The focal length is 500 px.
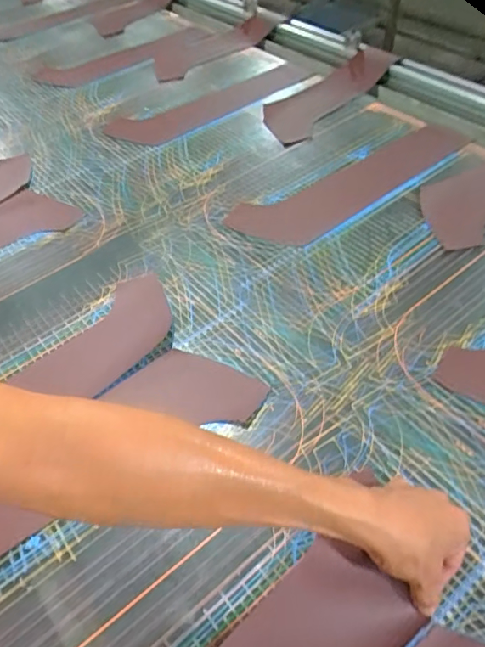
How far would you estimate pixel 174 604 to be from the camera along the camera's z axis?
17.26 inches

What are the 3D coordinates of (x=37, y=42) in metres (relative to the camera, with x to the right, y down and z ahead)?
(-0.490, -0.672, 1.184)

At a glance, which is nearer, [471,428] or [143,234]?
[471,428]

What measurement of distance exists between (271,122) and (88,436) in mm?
747

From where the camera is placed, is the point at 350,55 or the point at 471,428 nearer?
the point at 471,428

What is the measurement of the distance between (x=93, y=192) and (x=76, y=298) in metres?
0.242

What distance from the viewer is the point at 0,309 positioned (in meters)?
0.683

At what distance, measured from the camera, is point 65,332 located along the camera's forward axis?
0.648 meters

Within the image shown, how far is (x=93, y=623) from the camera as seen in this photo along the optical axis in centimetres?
43.7

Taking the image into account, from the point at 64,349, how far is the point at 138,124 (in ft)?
1.787

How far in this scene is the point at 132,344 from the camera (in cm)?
61.8

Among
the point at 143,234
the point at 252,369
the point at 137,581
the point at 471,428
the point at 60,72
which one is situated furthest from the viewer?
the point at 60,72

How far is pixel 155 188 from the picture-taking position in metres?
0.821

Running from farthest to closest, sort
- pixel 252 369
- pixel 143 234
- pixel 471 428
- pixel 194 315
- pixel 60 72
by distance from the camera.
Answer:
pixel 60 72, pixel 143 234, pixel 194 315, pixel 252 369, pixel 471 428

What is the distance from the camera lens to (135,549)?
0.470 meters

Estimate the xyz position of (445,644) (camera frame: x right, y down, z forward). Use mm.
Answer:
(163, 258, 399)

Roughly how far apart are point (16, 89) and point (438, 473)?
1.109m

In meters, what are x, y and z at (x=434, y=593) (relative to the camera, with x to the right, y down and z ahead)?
(0.151, 0.212, 0.391)

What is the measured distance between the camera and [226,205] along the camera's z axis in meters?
0.781

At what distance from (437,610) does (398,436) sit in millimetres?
159

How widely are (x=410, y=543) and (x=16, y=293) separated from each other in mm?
590

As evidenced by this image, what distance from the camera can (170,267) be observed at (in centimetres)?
70.8

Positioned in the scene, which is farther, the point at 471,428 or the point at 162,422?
the point at 471,428
